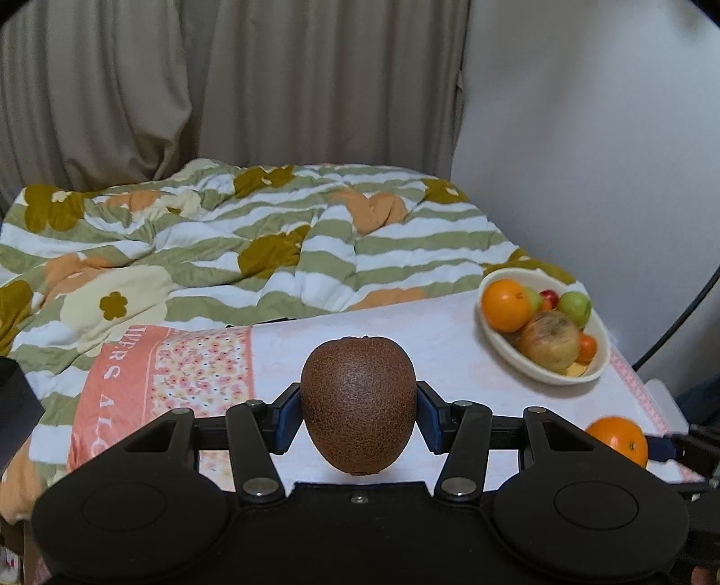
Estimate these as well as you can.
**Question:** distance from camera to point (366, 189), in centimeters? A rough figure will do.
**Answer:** 108 cm.

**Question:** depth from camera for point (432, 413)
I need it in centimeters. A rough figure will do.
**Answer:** 12 cm.

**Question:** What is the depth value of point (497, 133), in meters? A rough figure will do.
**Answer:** 1.05 m.

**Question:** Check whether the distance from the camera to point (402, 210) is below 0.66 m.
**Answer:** No.

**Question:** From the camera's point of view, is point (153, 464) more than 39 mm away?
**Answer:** Yes.

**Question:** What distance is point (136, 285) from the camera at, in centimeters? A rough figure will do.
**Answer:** 61 cm.

